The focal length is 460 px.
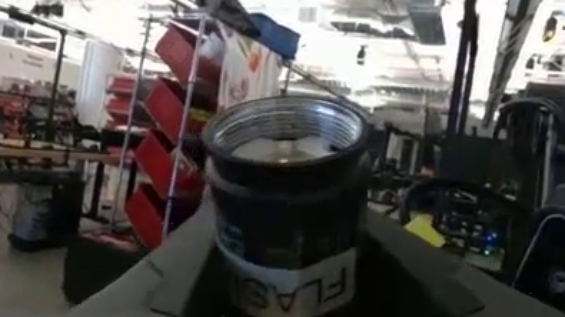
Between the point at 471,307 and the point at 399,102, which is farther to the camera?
the point at 399,102

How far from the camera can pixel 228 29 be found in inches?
104.50

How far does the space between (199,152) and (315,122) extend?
2723mm

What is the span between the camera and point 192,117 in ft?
8.690

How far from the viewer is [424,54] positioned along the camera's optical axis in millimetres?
4416

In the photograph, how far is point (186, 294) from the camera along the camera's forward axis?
0.064 m

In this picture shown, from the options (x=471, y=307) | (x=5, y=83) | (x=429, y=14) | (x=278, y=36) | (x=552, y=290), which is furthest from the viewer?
(x=429, y=14)

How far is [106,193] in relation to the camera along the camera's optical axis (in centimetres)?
353.6

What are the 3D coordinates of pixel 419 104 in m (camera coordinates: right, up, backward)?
(1.225, 0.487, -4.266)

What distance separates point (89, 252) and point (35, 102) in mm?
1676

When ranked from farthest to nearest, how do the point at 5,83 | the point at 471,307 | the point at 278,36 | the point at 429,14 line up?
the point at 429,14
the point at 5,83
the point at 278,36
the point at 471,307

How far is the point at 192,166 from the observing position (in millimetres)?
2740

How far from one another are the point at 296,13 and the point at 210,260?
15.190 ft

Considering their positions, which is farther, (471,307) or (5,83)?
(5,83)

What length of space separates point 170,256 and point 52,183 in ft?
11.557

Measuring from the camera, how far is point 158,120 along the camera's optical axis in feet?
9.009

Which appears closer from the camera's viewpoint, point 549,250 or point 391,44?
point 549,250

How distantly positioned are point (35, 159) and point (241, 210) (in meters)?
3.490

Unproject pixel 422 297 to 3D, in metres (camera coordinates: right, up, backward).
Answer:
(0.021, -0.021, -0.072)

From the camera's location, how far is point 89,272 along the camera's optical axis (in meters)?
2.397

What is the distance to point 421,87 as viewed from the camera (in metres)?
4.375

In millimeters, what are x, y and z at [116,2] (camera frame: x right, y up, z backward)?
(-1528, 1441, -4094)

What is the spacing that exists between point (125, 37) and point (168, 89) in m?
1.736
